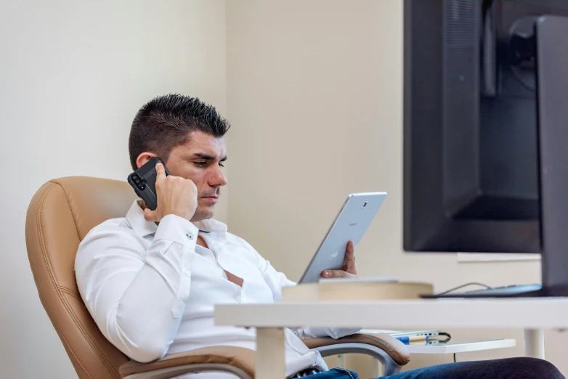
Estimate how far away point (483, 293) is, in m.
1.59
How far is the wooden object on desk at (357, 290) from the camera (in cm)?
160.2
